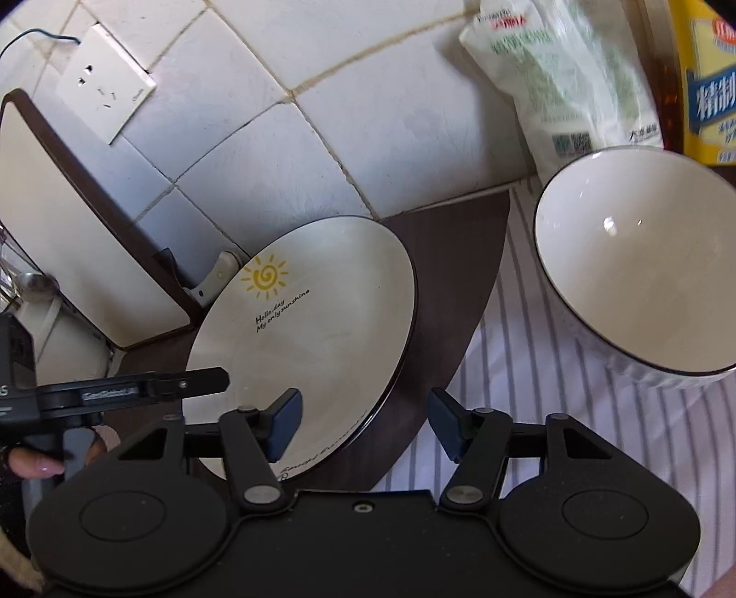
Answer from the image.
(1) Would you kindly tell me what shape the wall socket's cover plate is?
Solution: The wall socket's cover plate is roughly square.
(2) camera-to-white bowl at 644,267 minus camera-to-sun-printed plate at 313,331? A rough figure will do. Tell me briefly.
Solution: That's about -12 cm.
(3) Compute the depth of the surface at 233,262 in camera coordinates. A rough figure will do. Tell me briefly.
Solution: About 32 cm.
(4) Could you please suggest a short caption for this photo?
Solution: Gripper over kitchenware by a tiled wall
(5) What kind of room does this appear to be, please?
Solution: A kitchen
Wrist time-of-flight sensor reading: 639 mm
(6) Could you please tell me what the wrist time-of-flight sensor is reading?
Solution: The wrist time-of-flight sensor is reading 639 mm.
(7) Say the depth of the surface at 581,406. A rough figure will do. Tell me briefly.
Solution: 13 cm from the camera.
